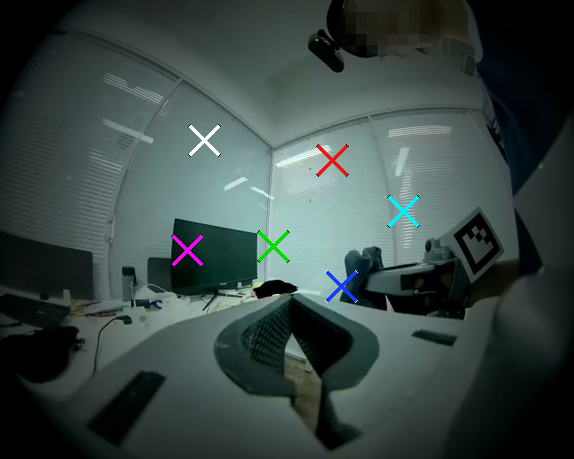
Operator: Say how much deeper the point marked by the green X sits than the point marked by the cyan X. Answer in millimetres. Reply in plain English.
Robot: The point marked by the green X is farther by 591 millimeters.
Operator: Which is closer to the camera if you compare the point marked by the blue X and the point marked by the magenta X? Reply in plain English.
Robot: It's the point marked by the magenta X.
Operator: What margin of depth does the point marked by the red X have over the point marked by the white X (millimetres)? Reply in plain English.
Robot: Estimated 319 millimeters.
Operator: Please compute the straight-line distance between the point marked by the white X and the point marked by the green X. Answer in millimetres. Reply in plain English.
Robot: They're about 1170 millimeters apart.
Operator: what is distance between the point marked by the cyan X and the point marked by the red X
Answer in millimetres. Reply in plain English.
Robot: Estimated: 777 millimeters.
